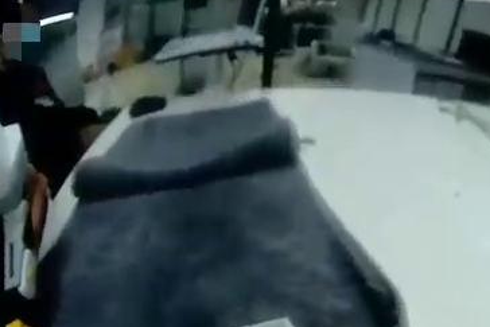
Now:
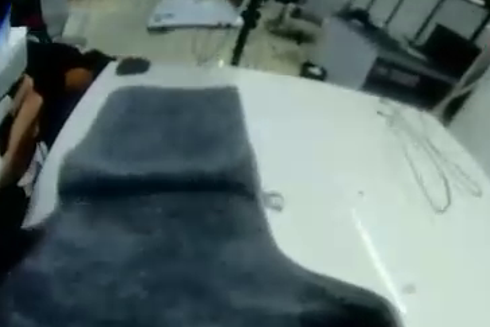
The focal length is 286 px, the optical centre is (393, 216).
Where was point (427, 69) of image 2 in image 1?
[469, 73]
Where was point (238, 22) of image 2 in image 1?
[256, 41]
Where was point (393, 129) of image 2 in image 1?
[463, 124]
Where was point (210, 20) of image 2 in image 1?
[224, 42]
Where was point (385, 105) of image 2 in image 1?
[446, 102]
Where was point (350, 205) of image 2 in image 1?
[447, 211]
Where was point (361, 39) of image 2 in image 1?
[394, 58]
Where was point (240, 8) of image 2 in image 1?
[253, 29]
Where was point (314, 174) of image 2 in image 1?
[388, 180]
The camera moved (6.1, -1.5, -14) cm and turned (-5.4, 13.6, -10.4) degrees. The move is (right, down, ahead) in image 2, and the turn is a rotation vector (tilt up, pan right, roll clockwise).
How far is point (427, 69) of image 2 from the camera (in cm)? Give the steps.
In image 1: (469, 73)
Lens distortion: too large to triangulate
Depth: about 228.8 cm
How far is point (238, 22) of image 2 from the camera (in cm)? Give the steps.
In image 1: (256, 41)
Lens distortion: too large to triangulate
Depth: about 53.3 cm
